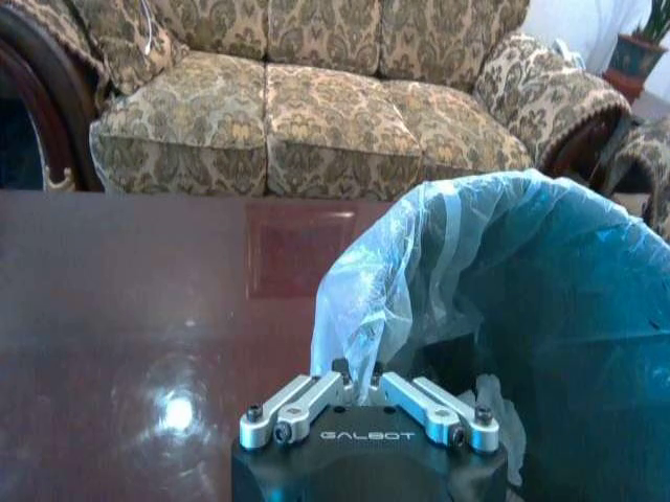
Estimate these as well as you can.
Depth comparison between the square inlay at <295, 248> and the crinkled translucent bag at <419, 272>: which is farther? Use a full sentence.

Of the square inlay at <295, 248> and the crinkled translucent bag at <419, 272>, the one with the larger depth is the square inlay.

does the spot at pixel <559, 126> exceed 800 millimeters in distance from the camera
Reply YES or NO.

YES

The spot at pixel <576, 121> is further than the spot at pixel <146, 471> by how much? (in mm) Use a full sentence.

The camera's distance to the spot at pixel <576, 121> is greater than its distance to the spot at pixel <146, 471> by 877 millimeters.

